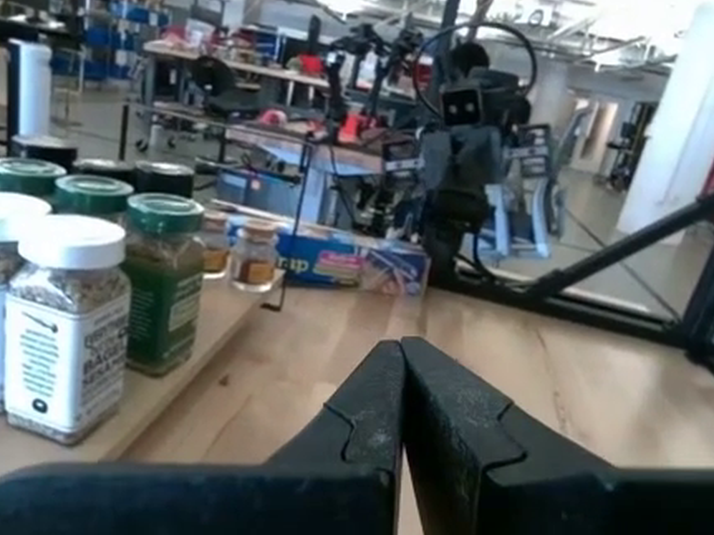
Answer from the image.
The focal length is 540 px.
Quick one: depth of the jars? Give it in inches. Leave out the unit.
Answer: 8.5
Let me know the length of one of the jars. Give it in inches. Leave out the unit.
Answer: 3.9
